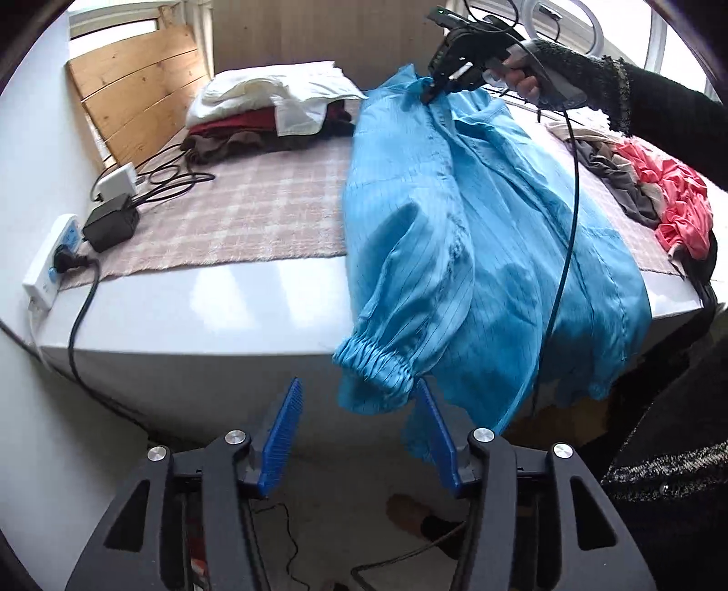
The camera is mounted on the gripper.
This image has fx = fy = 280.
Would you say the checked cloth at (237, 214) is behind the surface at (257, 454), depth-wise, from the camera's view? (yes/no)
Don't guess: give "none" if it isn't shown.
yes
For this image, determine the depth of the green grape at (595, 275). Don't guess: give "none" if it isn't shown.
none
i need the depth for the surface at (356, 237)
around 18.3 centimetres
Depth-wise, the surface at (345, 114) or the blue pinstriped coat at (478, 218): which comes first? Don't guess: give "none" if it isn't shown.
the blue pinstriped coat at (478, 218)
